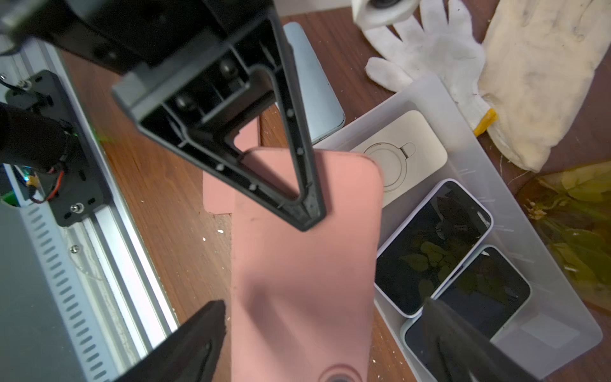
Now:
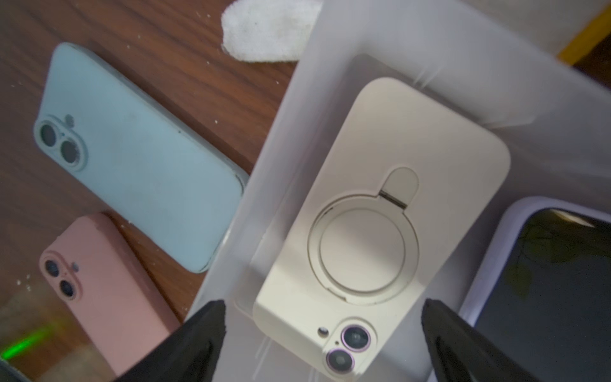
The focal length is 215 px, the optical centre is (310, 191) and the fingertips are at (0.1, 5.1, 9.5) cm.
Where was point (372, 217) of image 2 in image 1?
[392, 156]
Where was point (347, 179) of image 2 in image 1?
[389, 137]
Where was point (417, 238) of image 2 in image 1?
[406, 171]
